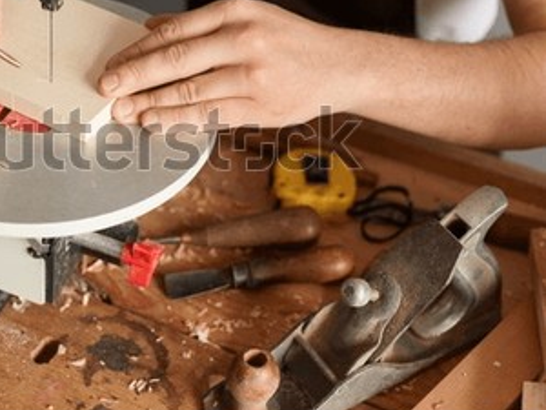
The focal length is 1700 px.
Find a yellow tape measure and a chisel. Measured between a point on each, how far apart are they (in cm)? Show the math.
Yellow tape measure: at (313, 181), depth ~ 130.8 cm
Chisel: at (266, 272), depth ~ 124.7 cm
Offset across the image ~ 7.8 cm
Depth offset = 130.8 - 124.7 = 6.1 cm
Total distance = sqrt(offset across the image**2 + depth offset**2) = sqrt(7.8**2 + 6.1**2) = 9.9 cm
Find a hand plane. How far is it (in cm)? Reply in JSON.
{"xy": [390, 317], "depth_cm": 115.5}
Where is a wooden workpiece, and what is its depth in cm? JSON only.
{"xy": [35, 50], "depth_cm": 121.2}
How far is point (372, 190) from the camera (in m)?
1.321
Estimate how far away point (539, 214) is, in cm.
128.8
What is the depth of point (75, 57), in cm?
120.7
